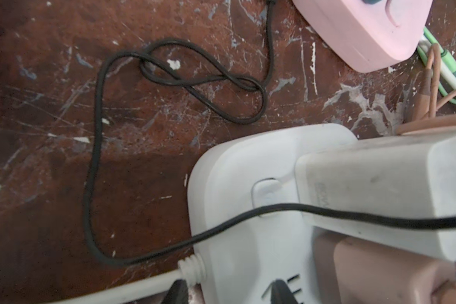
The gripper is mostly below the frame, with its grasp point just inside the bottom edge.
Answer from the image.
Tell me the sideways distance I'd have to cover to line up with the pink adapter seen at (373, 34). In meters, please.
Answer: Should be 0.085 m right.
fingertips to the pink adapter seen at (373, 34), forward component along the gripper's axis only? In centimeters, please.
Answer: That'd be 9.7 cm.
